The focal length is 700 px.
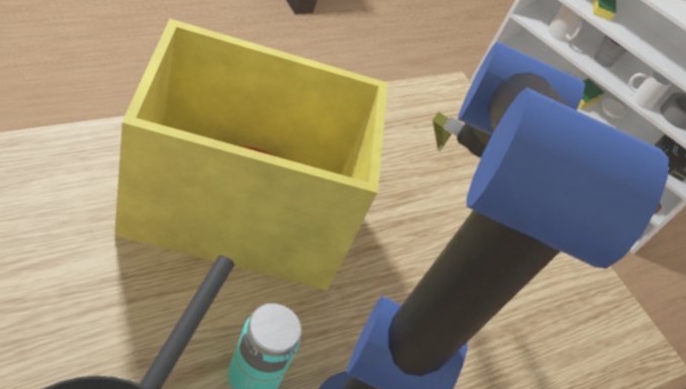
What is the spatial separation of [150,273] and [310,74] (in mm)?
338

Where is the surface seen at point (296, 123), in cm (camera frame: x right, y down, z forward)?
(-6.6, -10.2, 99.9)

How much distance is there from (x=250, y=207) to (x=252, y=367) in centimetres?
19.5

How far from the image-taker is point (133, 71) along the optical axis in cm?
220.8

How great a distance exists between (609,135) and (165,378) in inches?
19.56

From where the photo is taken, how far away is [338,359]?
910 millimetres

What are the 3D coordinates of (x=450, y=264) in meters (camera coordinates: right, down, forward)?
(0.083, 0.054, 0.547)

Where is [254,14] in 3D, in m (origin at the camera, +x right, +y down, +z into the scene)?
(-0.328, -0.668, 2.570)

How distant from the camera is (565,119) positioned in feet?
1.424

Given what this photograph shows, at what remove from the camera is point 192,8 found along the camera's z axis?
2490mm

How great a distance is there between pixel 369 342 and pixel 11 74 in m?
1.790

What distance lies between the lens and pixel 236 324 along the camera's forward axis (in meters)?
0.898

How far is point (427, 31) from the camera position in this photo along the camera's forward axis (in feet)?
9.236

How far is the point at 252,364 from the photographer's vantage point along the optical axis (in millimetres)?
769

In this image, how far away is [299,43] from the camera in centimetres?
253.7

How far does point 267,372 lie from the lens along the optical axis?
77.5 centimetres
